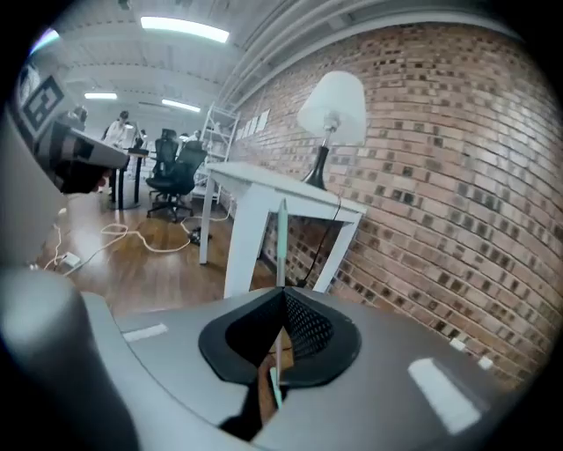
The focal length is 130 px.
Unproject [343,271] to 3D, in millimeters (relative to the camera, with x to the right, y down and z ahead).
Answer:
(331, 276, 673)

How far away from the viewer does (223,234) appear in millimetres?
1544

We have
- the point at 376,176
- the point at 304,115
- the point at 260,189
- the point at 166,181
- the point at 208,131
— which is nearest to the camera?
the point at 260,189

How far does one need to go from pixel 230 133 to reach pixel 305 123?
3228 millimetres

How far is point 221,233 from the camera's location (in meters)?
1.550

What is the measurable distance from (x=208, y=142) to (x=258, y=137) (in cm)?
169.7

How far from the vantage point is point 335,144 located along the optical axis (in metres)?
0.735

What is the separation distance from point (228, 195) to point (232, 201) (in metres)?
0.294

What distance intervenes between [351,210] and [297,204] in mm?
304

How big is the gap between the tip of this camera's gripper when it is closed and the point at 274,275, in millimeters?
1097

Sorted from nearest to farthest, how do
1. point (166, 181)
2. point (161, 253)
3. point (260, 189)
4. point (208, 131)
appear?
point (260, 189), point (161, 253), point (166, 181), point (208, 131)

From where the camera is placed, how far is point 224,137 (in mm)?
2339

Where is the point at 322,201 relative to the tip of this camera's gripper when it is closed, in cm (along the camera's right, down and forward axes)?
(11.4, -10.9, 24.8)

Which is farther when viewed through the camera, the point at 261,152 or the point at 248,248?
the point at 261,152

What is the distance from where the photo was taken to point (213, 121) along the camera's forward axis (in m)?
2.084

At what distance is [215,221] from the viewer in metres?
1.837

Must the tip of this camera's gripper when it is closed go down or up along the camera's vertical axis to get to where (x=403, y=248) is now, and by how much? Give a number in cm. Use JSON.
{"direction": "down", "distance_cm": 6.6}

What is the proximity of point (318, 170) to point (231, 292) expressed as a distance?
0.412 meters

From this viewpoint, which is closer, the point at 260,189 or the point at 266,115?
the point at 260,189

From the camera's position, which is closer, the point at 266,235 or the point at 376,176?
the point at 376,176

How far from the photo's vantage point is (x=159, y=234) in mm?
1067

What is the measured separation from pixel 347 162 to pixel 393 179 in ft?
0.883

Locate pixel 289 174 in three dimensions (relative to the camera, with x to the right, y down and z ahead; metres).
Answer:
(0.052, -0.381, 1.045)

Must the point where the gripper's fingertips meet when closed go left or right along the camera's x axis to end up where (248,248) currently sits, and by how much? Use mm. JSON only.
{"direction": "left", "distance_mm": 66}

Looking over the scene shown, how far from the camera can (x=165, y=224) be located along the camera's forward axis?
1287mm

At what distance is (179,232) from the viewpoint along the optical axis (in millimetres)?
1257

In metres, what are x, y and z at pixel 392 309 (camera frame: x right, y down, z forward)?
(0.515, 0.414, 0.451)
